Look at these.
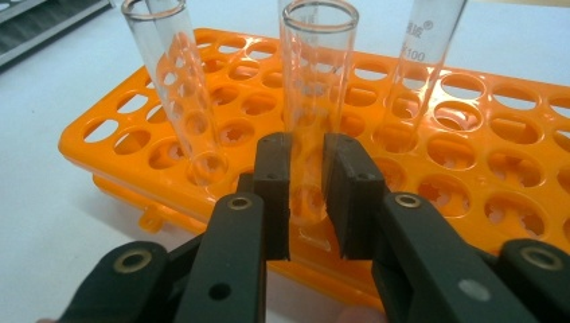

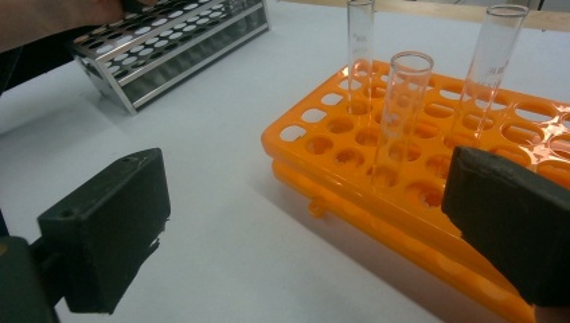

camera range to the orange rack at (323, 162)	0.17 m
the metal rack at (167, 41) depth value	0.35 m
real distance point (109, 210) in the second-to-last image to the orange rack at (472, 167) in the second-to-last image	0.19 m
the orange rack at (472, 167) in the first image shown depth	0.11 m
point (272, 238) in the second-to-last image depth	0.08 m
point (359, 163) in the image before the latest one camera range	0.08 m
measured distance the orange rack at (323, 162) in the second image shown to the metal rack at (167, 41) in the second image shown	0.29 m
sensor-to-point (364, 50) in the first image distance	0.26 m
